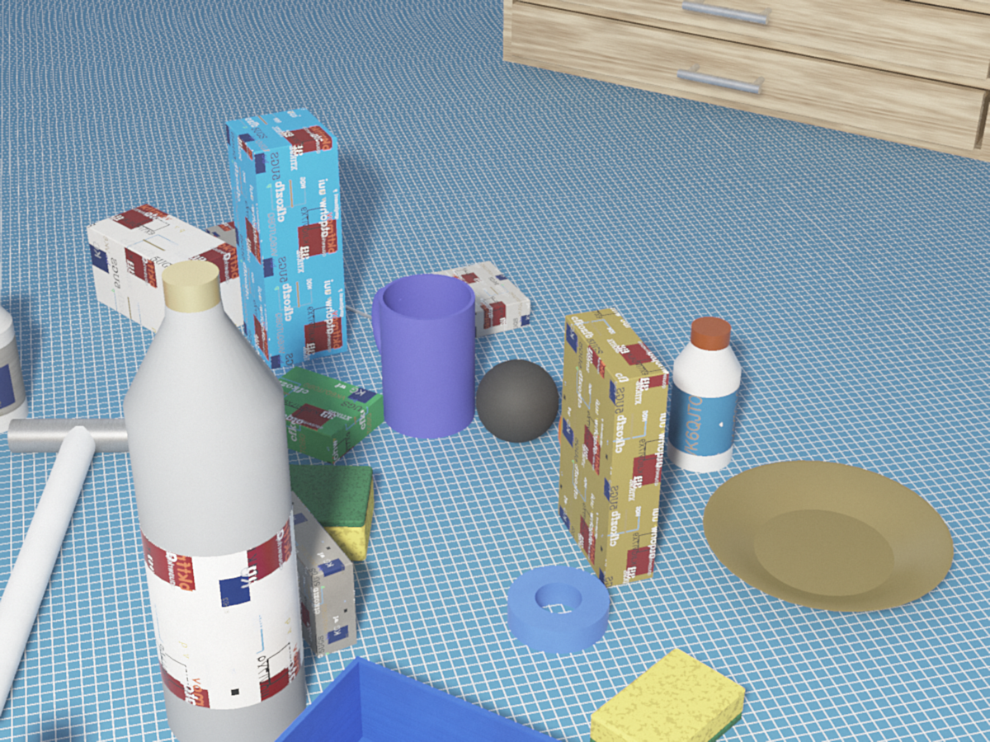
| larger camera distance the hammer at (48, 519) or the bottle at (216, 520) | the hammer |
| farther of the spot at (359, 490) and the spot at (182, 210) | the spot at (182, 210) |
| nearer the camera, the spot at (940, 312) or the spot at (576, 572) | the spot at (576, 572) |
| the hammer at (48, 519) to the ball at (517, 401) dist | 36 centimetres |
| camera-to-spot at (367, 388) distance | 130 centimetres |
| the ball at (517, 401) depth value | 119 centimetres |
